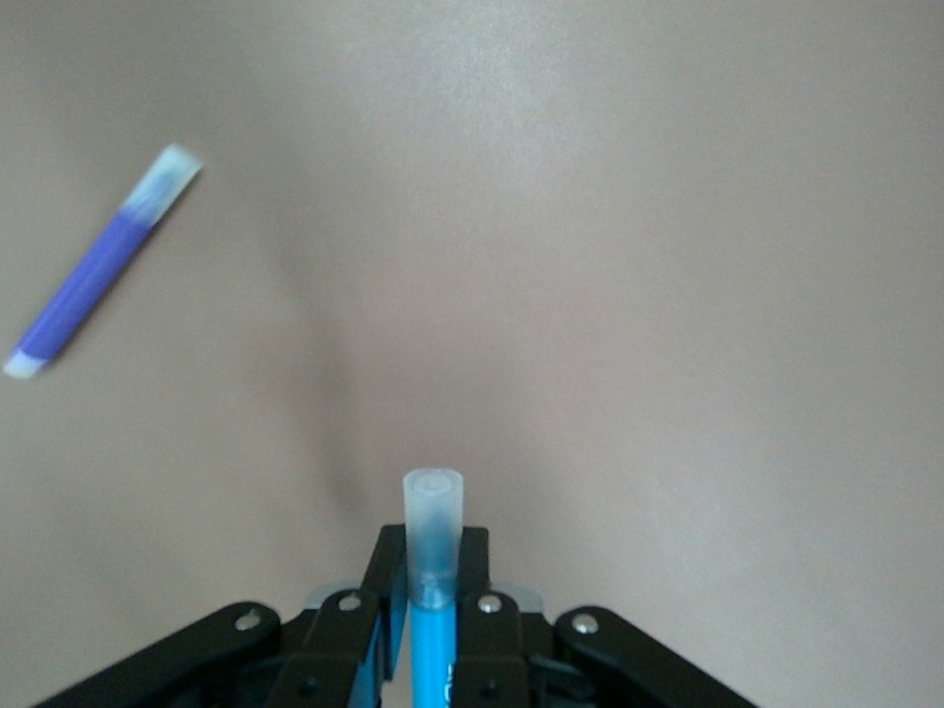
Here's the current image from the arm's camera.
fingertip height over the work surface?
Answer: 12.7 cm
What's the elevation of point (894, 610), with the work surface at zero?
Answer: 0.0 cm
